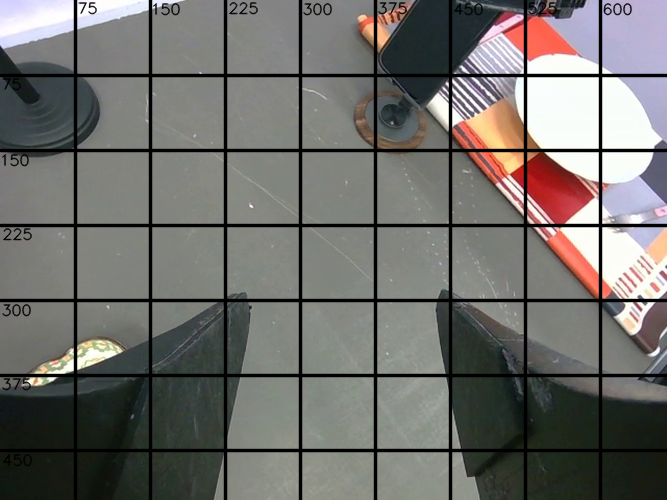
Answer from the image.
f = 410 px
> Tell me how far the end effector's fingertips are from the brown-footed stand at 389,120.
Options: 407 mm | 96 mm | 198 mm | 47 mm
407 mm
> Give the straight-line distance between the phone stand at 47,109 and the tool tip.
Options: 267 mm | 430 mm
430 mm
